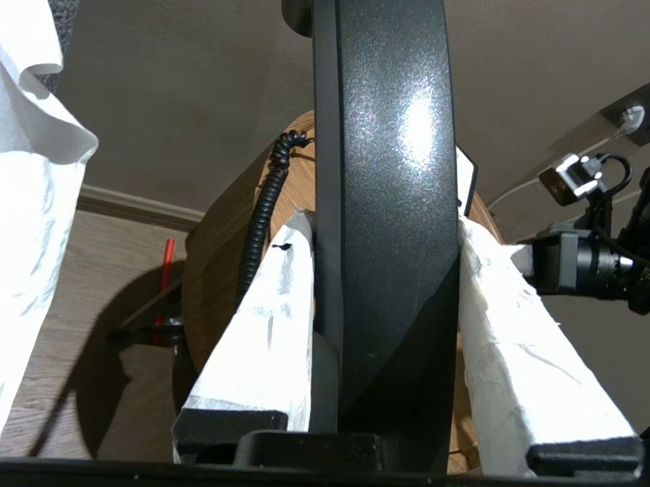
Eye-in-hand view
- Estimate the extra distance from the camera to pixel <168, 31> compared with the phone handset @ <384, 170>. In cm, please.
- 40.7 cm
- Estimate the extra distance from the camera to pixel <183, 168> compared with pixel <30, 298>. In cm, please.
- 49.9 cm
- Estimate the extra distance from the camera to pixel <553, 74> compared with pixel <395, 298>. In cm, please.
- 52.6 cm
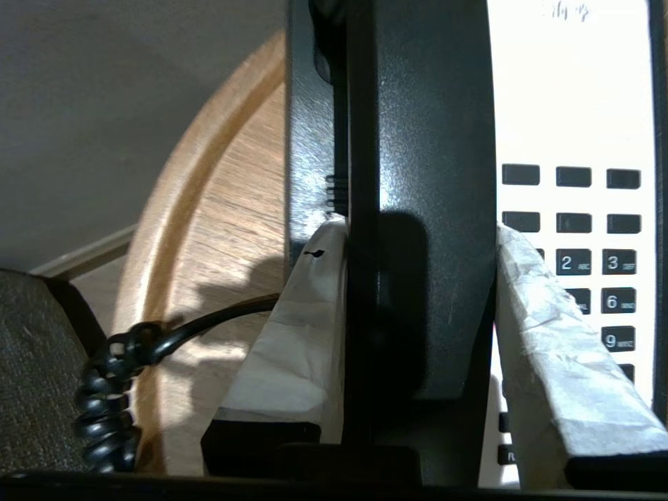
- Estimate the extra distance from the camera to the keys @ <614, 263> compared with pixel <378, 230>. In cm, please.
- 6.8 cm
- Estimate the extra distance from the camera to pixel <587, 282> compared with the handset @ <430, 138>. In cm, please.
- 6.6 cm
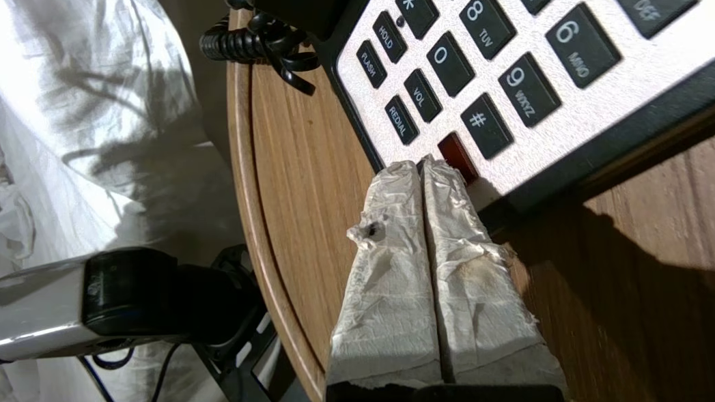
- Estimate the extra distance from the camera to pixel <266, 319> compared with pixel <590, 112>. In cm, please.
- 41.9 cm
- Estimate the extra distance from the camera to pixel <140, 250> compared with pixel <594, 334>. In cm, please.
- 28.7 cm
